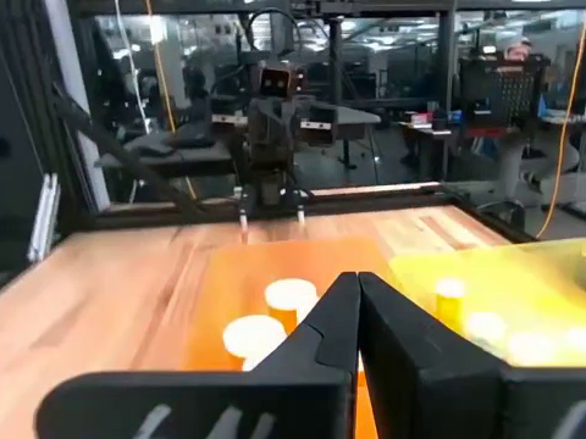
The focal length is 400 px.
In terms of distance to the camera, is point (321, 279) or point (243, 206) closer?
point (321, 279)

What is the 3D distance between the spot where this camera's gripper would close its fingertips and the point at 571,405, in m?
0.075

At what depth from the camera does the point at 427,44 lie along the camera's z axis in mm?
3634

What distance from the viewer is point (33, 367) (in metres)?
0.385

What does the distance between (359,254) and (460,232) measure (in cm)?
26.1

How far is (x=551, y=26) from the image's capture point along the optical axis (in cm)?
345.8

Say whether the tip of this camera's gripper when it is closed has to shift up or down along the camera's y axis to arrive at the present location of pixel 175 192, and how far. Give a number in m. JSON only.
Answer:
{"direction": "up", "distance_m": 0.069}

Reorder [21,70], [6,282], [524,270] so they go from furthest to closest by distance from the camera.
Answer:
[21,70] → [6,282] → [524,270]

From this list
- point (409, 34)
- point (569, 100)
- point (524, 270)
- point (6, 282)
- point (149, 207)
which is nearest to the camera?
point (524, 270)

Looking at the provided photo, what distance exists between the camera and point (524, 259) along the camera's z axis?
1.391 feet

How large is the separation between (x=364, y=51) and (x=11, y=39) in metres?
3.428

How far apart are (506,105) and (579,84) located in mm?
836

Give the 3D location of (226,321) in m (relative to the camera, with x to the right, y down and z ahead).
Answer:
(-0.071, 0.111, 0.438)

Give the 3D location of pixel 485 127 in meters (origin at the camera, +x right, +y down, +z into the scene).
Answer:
(1.163, -0.557, 2.307)

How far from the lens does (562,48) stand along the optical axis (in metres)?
3.466

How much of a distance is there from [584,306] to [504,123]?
88.69 inches

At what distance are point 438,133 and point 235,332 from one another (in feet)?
7.822

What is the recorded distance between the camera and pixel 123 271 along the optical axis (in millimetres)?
575

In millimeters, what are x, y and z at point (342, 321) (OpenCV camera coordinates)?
(9, 19, 74)

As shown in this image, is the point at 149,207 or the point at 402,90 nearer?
the point at 149,207

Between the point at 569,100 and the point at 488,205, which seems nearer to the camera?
the point at 488,205

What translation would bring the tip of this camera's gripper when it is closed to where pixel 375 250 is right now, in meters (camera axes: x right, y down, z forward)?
(0.074, 0.016, 0.334)

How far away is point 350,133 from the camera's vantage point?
1137 millimetres

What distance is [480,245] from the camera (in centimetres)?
58.9

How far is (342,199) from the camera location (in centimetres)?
80.7

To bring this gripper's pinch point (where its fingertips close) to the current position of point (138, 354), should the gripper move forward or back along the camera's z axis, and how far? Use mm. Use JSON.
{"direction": "forward", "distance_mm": 287}

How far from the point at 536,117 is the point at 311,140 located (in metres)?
2.318
